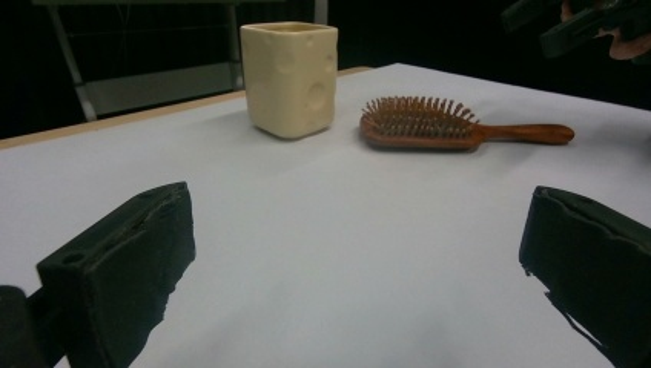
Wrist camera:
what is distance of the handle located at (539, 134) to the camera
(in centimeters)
Around 36.7 centimetres

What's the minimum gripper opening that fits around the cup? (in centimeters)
Around 9.9 centimetres

